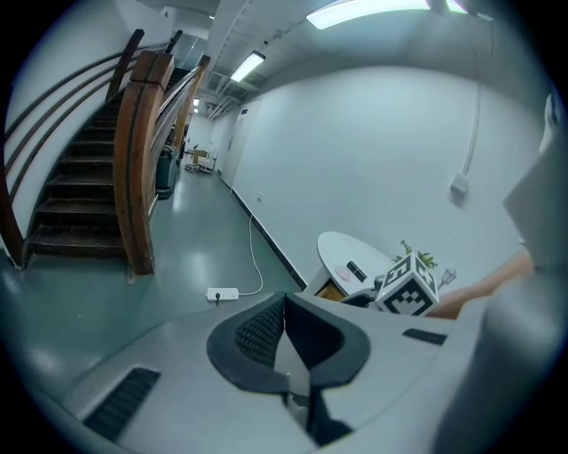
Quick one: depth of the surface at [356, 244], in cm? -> 63.8cm
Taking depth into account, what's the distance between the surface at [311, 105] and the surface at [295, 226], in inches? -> 54.1in
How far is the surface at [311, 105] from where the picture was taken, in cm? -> 116.6cm
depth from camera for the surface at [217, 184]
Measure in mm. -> 2887mm
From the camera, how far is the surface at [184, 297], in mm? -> 736mm
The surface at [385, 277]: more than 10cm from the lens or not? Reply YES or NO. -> YES
